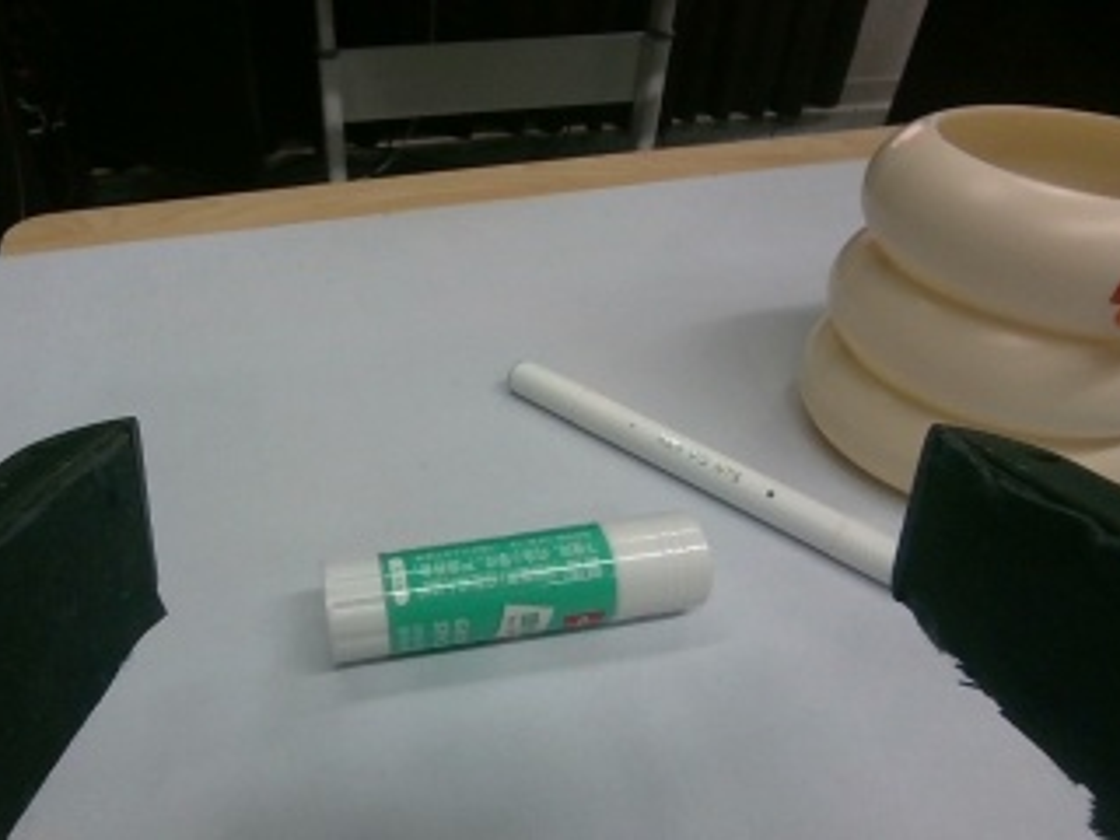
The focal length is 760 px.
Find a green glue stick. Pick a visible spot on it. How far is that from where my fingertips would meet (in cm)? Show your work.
Where the fingertips would meet: pixel (516, 471), depth: about 11.4 cm
Green glue stick: pixel (516, 582), depth: about 18.4 cm
Forward = object depth - fingertip depth = 18.4 - 11.4 = 7.0 cm
Right of the fingertips: about 0.6 cm
Down from the fingertips: about 3.1 cm
Total distance = sqrt(forward^2 + right^2 + down^2) = sqrt(7.0^2 + 0.6^2 + 3.1^2) = 7.7 cm
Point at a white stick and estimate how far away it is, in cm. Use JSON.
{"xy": [691, 467], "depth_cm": 23.7}
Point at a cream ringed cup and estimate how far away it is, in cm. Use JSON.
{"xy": [1016, 285], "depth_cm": 18.8}
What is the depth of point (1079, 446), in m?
0.21
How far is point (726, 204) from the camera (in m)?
0.42
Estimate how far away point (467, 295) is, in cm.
33.5
